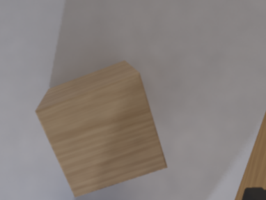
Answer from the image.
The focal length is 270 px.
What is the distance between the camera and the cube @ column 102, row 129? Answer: About 4.3in.
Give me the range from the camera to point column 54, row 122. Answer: About 4.2in.
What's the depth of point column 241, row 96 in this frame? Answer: About 6.5in.
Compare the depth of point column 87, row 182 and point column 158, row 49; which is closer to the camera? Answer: Point column 87, row 182.
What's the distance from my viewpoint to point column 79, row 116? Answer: About 4.2in.
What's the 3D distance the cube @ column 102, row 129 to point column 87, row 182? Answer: About 1.0in.
